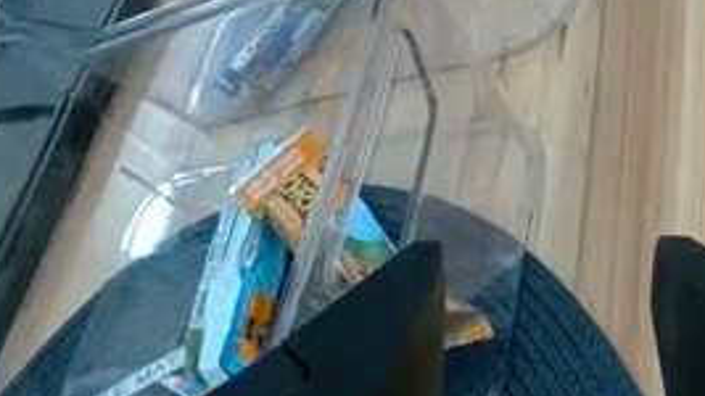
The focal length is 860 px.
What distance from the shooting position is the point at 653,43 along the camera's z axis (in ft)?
0.958

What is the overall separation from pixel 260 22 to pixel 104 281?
5.83 inches

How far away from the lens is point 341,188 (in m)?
0.199

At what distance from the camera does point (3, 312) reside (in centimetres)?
48.3

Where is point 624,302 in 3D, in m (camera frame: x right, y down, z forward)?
(0.083, 0.032, 0.254)

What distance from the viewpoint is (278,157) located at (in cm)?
36.2

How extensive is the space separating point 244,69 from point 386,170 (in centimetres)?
10.9

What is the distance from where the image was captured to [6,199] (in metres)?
0.509

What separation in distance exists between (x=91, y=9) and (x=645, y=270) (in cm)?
35.7

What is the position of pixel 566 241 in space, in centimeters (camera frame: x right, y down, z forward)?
(7.1, 1.4, 27.7)

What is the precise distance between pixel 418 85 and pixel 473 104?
1.37 inches

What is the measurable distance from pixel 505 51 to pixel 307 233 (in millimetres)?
175

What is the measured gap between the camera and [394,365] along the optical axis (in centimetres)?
7.4

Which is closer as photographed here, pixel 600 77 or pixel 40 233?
pixel 600 77

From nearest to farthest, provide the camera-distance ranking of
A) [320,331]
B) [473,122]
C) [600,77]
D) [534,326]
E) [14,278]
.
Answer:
[320,331]
[534,326]
[600,77]
[473,122]
[14,278]

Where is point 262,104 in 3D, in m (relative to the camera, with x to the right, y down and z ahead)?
(-0.041, -0.046, 0.420)

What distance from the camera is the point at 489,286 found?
285 millimetres

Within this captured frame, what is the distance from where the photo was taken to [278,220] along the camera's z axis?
13.37 inches

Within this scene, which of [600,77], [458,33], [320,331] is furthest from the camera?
[458,33]

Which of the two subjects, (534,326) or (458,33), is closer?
(534,326)

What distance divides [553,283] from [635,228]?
32 mm

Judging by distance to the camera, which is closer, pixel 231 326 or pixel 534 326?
pixel 534 326

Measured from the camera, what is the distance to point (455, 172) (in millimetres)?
324
